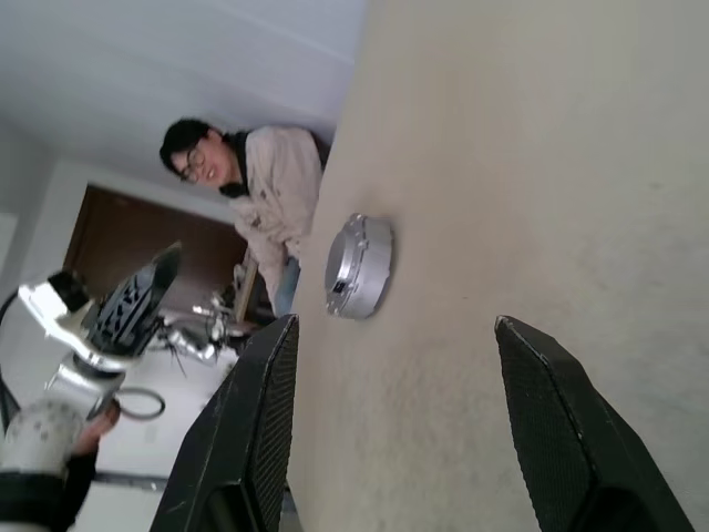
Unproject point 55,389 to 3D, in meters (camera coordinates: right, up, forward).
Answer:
(-0.270, -0.114, 0.400)

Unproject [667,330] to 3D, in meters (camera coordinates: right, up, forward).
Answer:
(0.099, -0.020, 0.134)

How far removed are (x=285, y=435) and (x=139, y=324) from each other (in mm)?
346

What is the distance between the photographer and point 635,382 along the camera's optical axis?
0.456 feet

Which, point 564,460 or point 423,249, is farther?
point 423,249

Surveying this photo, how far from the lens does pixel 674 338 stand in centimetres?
13.2

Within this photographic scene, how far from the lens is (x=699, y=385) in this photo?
12.2 centimetres

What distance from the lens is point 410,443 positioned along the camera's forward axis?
0.260 meters

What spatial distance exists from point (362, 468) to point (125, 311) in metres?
0.237

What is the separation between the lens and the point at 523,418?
0.291 feet

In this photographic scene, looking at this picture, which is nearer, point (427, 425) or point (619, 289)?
point (619, 289)

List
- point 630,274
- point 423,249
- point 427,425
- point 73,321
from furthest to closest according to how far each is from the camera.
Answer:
point 73,321 → point 423,249 → point 427,425 → point 630,274

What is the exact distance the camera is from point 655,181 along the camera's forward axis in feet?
0.500

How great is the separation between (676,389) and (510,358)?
6.8 cm

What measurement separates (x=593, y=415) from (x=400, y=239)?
0.966ft

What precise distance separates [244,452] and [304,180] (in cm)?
124.9

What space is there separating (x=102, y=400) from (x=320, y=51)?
0.905 meters

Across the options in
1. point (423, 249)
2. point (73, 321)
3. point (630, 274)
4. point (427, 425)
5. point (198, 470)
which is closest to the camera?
point (198, 470)

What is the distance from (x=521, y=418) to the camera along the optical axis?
0.296 feet

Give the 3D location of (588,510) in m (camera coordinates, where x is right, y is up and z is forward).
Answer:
(0.036, -0.036, 0.064)

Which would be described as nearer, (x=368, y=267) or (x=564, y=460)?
(x=564, y=460)

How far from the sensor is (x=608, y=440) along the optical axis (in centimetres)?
6.7

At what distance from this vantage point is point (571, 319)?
0.171 m
